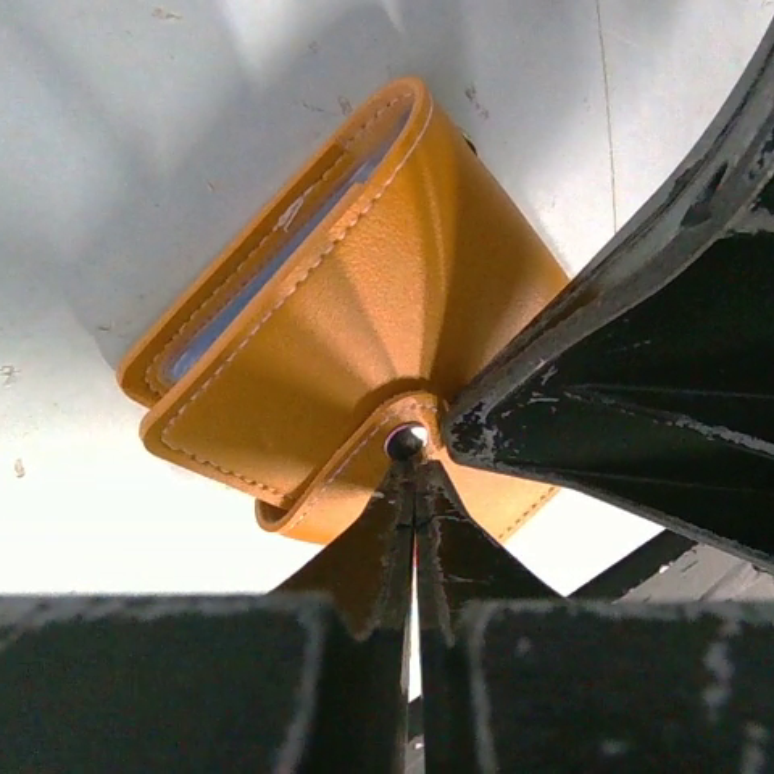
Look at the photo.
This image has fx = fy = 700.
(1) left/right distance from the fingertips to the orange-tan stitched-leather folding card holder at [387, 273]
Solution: 0.2in left.
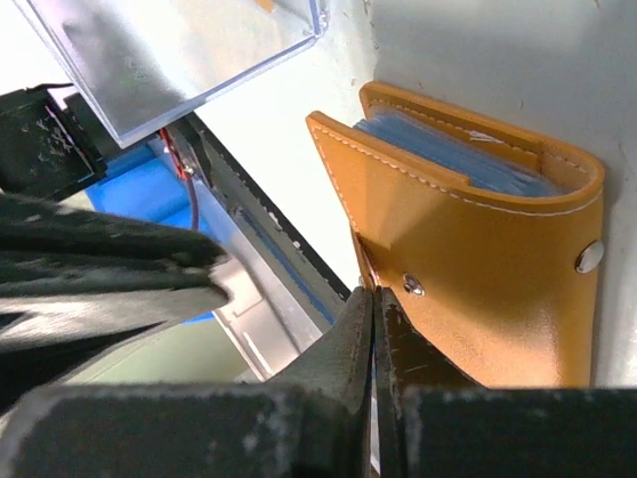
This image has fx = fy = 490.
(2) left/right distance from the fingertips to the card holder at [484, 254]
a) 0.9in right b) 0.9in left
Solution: a)
